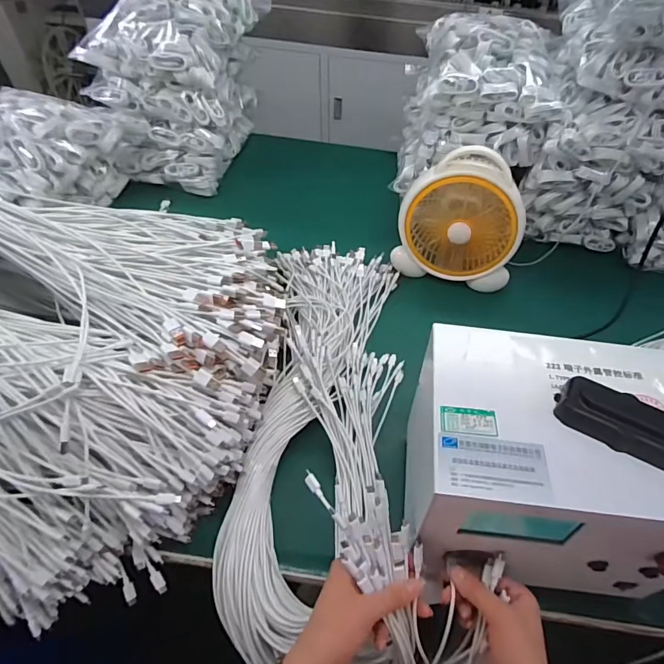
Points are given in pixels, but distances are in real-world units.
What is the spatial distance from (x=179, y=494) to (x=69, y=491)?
0.104m

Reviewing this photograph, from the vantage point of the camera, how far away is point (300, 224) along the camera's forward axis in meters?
0.954

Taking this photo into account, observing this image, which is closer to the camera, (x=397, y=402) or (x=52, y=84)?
(x=397, y=402)

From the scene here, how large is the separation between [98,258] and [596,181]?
0.807 metres

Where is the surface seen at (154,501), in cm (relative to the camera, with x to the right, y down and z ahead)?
(-17.7, 17.2, 47.0)

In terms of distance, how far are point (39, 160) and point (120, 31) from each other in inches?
10.60

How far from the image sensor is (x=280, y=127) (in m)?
2.232

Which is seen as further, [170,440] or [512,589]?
[170,440]

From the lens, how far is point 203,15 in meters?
0.838

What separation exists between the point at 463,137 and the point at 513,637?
2.415 ft

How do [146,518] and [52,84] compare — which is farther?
[52,84]

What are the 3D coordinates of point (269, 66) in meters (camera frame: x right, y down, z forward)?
(-0.283, -1.252, 2.055)

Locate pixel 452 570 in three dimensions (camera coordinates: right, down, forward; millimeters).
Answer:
(118, 231, 418)

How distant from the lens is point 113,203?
3.133 ft

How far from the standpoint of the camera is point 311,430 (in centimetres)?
60.3

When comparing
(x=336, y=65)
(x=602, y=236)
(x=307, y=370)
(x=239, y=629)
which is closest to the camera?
(x=239, y=629)

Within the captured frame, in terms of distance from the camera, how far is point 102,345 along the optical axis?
1.676 ft

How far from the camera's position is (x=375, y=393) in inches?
25.57

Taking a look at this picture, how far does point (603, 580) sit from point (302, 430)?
15.10 inches

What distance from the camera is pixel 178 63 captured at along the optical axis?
0.797m

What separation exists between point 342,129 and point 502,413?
2.176 metres

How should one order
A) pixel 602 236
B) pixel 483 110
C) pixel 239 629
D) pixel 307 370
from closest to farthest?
pixel 239 629, pixel 307 370, pixel 483 110, pixel 602 236

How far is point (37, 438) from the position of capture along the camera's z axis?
1.534 feet
